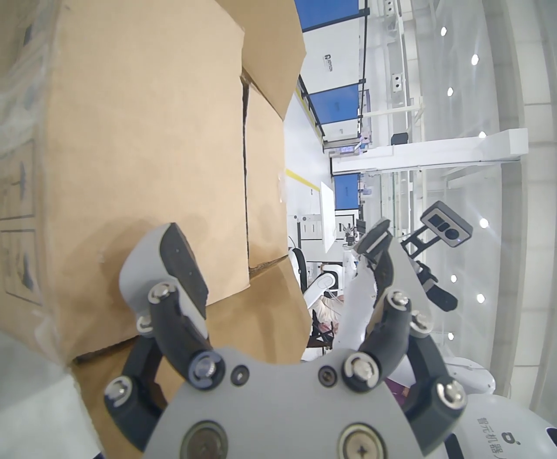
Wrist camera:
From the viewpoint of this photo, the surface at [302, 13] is 2.17 m away.
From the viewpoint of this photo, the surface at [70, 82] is 0.08 m away.
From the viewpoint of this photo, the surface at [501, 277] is 5.85 m away.
